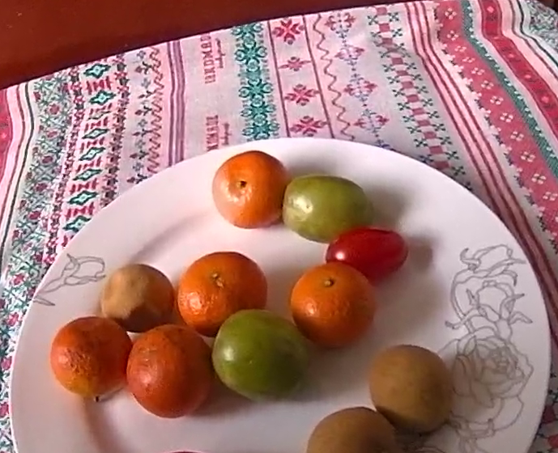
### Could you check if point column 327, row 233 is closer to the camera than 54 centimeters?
yes

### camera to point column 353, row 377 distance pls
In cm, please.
approximately 20.6 centimeters

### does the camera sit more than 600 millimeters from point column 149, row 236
no

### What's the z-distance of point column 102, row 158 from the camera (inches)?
approximately 12.6 inches

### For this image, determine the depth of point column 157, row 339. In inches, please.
approximately 7.8 inches

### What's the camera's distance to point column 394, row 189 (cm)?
approximately 25.6 centimeters

